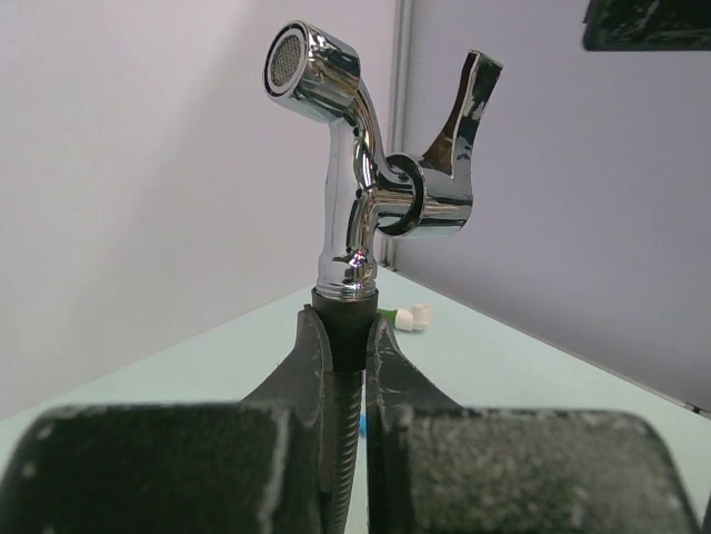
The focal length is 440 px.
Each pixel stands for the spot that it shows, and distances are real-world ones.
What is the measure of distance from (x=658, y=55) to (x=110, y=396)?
2.972ft

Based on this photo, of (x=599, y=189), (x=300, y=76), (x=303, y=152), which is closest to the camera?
(x=300, y=76)

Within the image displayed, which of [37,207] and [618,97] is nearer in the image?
[37,207]

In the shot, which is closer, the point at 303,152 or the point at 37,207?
the point at 37,207

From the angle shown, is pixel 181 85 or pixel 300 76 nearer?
pixel 300 76

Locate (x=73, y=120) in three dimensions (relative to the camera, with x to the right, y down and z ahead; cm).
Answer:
(-34.2, -17.9, 51.5)

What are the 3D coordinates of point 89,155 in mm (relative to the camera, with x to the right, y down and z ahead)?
(-338, -144, 539)

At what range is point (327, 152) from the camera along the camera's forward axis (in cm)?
81.9

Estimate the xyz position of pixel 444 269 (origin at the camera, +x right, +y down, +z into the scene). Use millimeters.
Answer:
(190, -1, 965)

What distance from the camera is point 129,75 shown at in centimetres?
53.9

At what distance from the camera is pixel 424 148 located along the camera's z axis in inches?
35.56

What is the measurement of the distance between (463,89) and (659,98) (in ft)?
2.06

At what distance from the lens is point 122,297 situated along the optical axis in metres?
0.63

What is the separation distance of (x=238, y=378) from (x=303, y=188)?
14.14 inches

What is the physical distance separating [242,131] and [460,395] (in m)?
0.52

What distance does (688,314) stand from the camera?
663 millimetres

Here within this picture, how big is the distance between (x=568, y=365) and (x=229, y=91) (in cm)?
68.8

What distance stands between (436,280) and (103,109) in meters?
0.71

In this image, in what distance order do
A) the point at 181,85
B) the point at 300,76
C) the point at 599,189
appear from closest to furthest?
the point at 300,76, the point at 181,85, the point at 599,189

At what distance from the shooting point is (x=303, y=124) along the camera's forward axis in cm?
75.8

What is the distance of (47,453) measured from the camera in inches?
1.44

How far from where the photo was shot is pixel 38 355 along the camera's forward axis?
0.58 metres

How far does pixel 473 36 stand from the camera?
2.494ft
